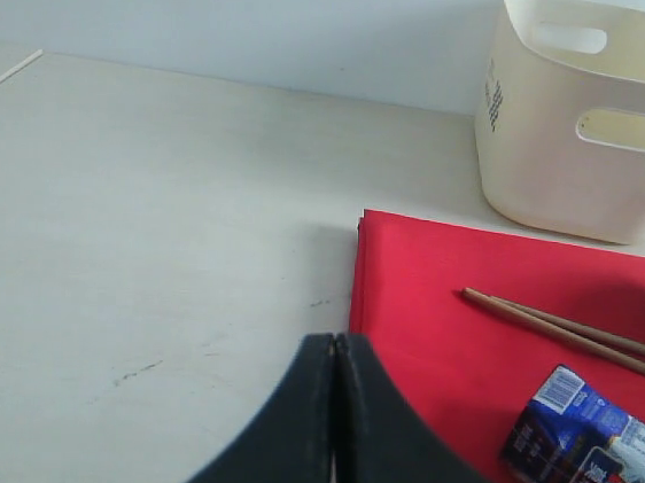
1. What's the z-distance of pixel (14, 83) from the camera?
The z-distance from the camera to pixel (14, 83) is 605 mm.
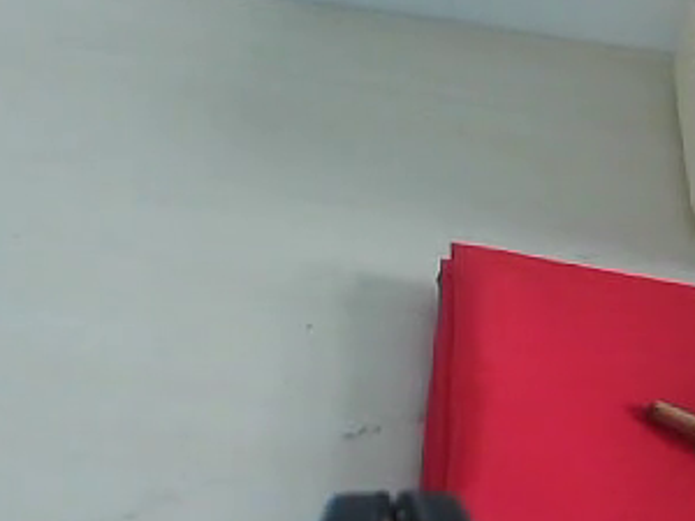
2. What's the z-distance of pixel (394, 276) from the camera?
The z-distance from the camera to pixel (394, 276) is 461 mm.
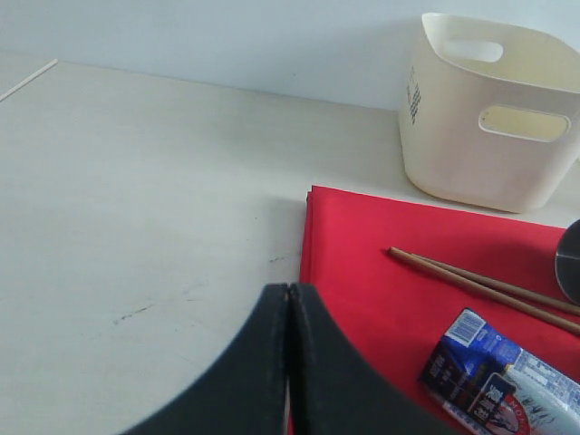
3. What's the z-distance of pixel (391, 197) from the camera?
The z-distance from the camera to pixel (391, 197) is 491 mm.
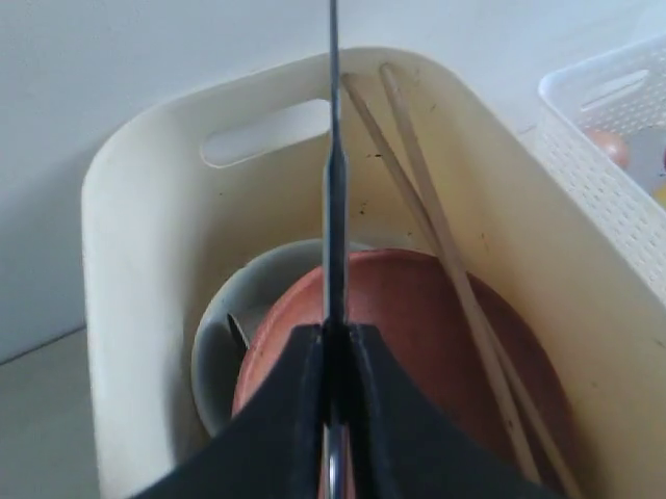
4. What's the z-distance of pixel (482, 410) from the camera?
The z-distance from the camera to pixel (482, 410) is 212 mm.
